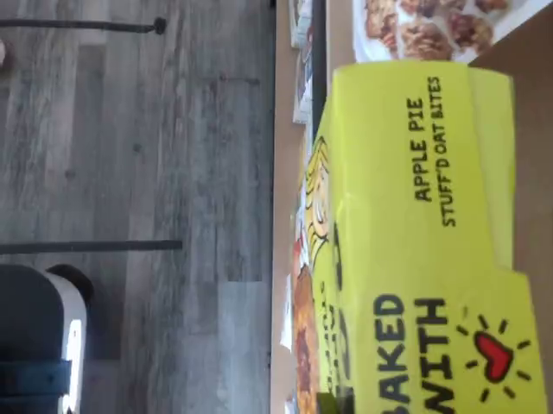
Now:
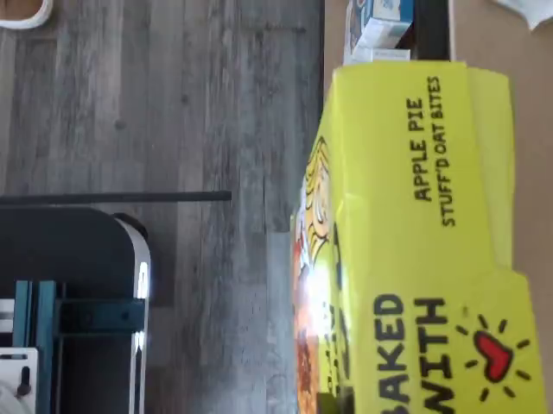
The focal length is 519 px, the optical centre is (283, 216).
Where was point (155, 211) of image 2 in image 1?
[103, 261]
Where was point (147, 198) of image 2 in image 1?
[95, 248]
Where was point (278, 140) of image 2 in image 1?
[231, 188]
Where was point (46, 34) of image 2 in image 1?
[0, 82]
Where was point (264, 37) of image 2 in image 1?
[218, 87]
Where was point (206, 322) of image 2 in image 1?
[154, 376]
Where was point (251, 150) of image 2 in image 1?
[203, 198]
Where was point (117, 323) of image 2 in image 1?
[42, 387]
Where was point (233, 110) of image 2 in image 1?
[186, 159]
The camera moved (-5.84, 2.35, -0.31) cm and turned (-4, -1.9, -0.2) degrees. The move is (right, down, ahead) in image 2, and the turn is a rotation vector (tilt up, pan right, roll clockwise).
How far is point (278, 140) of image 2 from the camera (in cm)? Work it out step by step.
Match in image 1: (231, 188)
Lens distortion: small
With the camera's turn undone = (231, 188) rotated by (4, 1.9, 0.2) degrees = (248, 151)
Shift in x = 248 − 278 = -30 px
Pixels from centre = 248 − 283 = -35 px
Depth = (focal length × move right − pixels from centre × move ahead) / shift = (519 × (-5.84) − (-35) × (-0.31)) / (-30) = (-3030.96 − 10.85) / (-30) = -3041.81 / (-30) = 101.4 cm
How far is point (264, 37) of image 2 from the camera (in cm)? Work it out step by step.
Match in image 1: (218, 87)
Lens distortion: small
With the camera's turn undone = (218, 87) rotated by (4, 1.9, 0.2) degrees = (235, 48)
Shift in x = 235 − 264 = -29 px
Pixels from centre = 235 − 283 = -48 px
Depth = (focal length × move right − pixels from centre × move ahead) / shift = (519 × (-5.84) − (-48) × (-0.31)) / (-29) = (-3030.96 − 14.88) / (-29) = -3045.84 / (-29) = 105.0 cm
